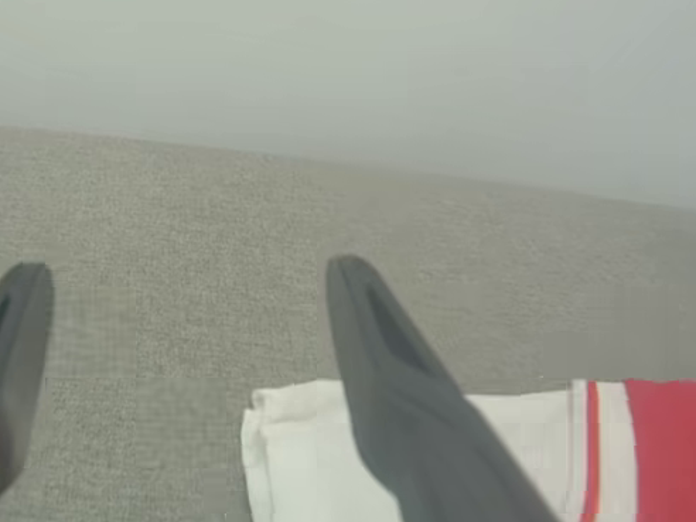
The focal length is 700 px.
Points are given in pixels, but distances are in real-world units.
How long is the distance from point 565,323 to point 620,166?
40.3 centimetres

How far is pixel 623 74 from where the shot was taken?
65.2 centimetres

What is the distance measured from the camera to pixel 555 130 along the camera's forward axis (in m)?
0.673

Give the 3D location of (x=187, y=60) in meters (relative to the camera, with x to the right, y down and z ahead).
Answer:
(-0.135, -0.170, 0.565)

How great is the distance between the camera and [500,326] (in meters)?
0.342

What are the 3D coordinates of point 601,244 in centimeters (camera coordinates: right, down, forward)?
(14.8, -1.1, 44.3)

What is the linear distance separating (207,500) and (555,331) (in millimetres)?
195

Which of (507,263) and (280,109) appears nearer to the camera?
(507,263)

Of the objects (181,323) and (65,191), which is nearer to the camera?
(181,323)

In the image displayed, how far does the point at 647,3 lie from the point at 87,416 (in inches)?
22.72

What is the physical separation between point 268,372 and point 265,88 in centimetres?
37.4

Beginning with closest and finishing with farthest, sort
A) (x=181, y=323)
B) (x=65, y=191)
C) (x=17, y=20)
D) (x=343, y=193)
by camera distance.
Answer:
(x=181, y=323), (x=65, y=191), (x=343, y=193), (x=17, y=20)

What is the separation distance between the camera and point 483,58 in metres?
0.616

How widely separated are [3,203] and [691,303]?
366mm

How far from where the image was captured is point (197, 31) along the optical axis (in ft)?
1.810

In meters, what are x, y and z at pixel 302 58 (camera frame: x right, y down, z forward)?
(-0.040, -0.172, 0.583)

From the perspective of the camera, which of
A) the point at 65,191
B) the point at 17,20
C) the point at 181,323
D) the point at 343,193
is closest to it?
the point at 181,323

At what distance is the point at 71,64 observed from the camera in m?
0.546

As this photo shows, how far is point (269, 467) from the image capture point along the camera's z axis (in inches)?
9.27

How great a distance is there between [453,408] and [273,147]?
0.565m

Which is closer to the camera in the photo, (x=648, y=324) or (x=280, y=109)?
(x=648, y=324)

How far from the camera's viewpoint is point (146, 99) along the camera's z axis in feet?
1.894

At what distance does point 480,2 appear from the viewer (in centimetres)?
58.5
